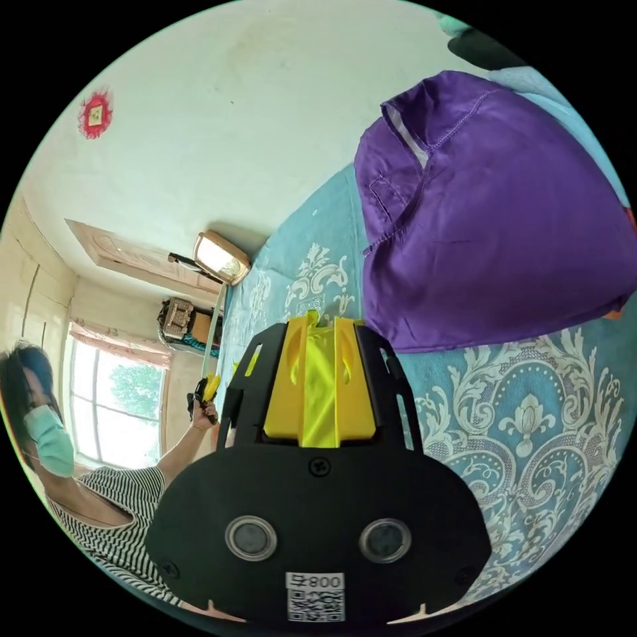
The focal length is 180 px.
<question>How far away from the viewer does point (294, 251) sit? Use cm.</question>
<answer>The depth is 68.1 centimetres.</answer>
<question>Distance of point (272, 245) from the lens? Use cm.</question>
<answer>Roughly 93.1 centimetres.</answer>
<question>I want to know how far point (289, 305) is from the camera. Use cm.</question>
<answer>Its depth is about 61.3 centimetres.</answer>
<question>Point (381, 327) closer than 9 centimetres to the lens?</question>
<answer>Nope</answer>
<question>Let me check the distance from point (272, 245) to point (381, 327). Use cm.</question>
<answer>Around 88.5 centimetres.</answer>
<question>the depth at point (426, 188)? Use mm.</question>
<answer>Its depth is about 182 millimetres.</answer>
